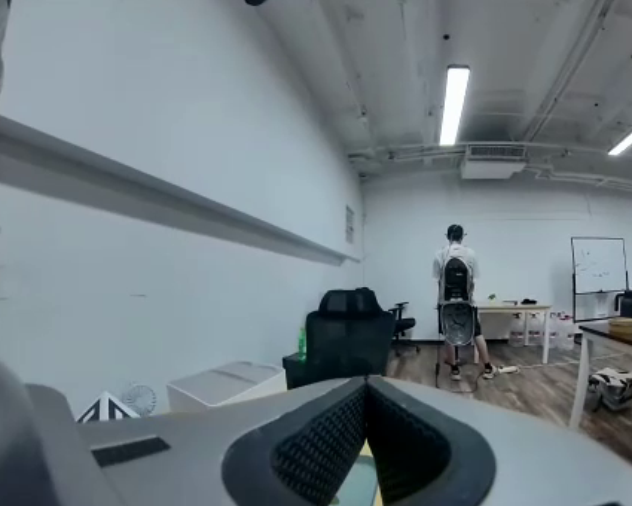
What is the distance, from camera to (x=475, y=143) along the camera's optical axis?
8.006ft

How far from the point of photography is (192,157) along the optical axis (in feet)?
3.62

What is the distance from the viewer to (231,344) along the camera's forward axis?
56.00 inches

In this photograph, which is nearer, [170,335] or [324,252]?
[170,335]

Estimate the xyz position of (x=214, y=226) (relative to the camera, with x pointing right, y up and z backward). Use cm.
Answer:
(-63.3, 16.4, -140.1)

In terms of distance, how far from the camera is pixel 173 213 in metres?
1.15

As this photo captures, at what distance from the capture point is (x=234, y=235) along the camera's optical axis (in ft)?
5.08

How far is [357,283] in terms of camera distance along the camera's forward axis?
12.599ft

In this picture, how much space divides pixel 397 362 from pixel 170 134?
10.452 feet

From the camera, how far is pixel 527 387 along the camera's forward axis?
1.37m

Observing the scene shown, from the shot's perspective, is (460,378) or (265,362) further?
(460,378)

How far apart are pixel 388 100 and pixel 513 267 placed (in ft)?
10.77

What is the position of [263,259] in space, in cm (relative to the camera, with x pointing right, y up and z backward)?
(-41.4, -5.1, -181.5)

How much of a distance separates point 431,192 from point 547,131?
2348 mm

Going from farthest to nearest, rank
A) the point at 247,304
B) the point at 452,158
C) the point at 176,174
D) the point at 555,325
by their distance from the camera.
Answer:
1. the point at 452,158
2. the point at 555,325
3. the point at 247,304
4. the point at 176,174

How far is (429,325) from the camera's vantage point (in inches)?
135.44

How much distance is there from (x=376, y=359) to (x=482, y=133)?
12.502ft

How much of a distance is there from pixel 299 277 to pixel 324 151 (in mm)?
1552

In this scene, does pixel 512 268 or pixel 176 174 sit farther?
pixel 512 268

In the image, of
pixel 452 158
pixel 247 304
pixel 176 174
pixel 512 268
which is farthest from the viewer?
pixel 452 158

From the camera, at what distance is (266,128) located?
1.65m

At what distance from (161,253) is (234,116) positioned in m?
0.93

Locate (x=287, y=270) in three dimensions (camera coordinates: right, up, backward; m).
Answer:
(-0.263, -0.157, -2.110)
